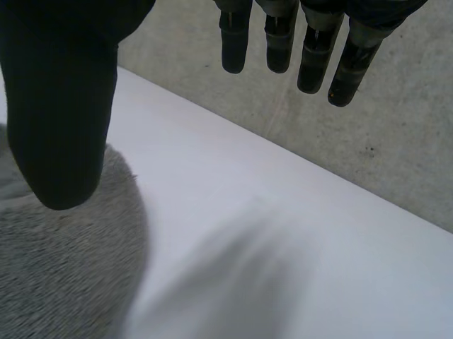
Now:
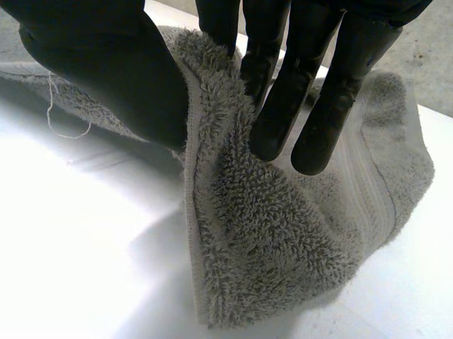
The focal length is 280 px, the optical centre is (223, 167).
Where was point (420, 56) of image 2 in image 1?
[372, 149]
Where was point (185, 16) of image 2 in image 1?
[150, 86]
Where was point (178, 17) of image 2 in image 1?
[143, 87]
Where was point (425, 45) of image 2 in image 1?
[375, 139]
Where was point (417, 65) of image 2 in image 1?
[369, 156]
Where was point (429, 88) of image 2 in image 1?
[382, 179]
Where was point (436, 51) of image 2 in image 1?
[385, 145]
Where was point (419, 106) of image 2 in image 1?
[373, 196]
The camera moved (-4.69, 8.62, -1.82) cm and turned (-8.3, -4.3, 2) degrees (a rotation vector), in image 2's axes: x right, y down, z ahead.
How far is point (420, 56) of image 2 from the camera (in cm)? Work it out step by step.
Match in image 1: (372, 149)
Lens distortion: small
Corrected for the turn = (372, 149) rotated by (8.3, 4.3, -2) degrees = (402, 100)
Shift in y = 100 - 56 = 44 px
Pixels from centre = 100 - 167 = -67 px
Depth = (focal length * move down - pixels from centre * move ahead) / shift = (280 * 8.62 - (-67) * (-1.82)) / 44 = (2413.6 - 121.94) / 44 = 2291.66 / 44 = 52.1 cm
